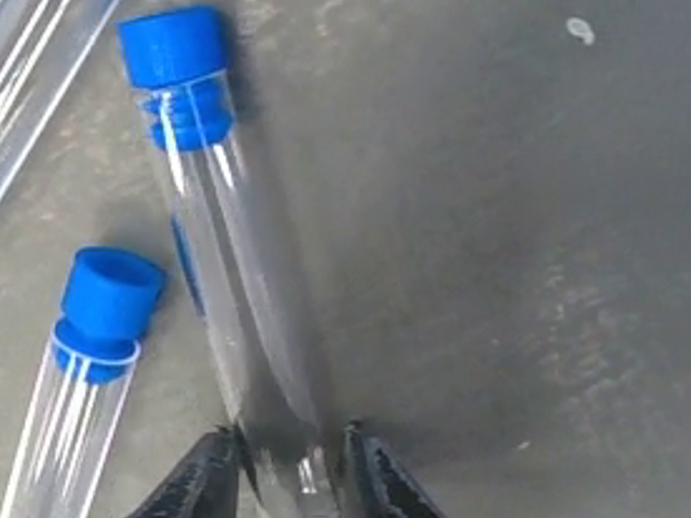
**Question:** To approach the blue cap located at (111, 287) from the side away from the blue-capped test tube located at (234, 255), do I come in from the right or left, in the camera view?
**Answer:** left

**Question:** Cutting the photo along a vertical line between the blue cap located at (111, 287) and the blue-capped test tube, which half, right or left, would the blue cap located at (111, 287) end up in?
**Answer:** left

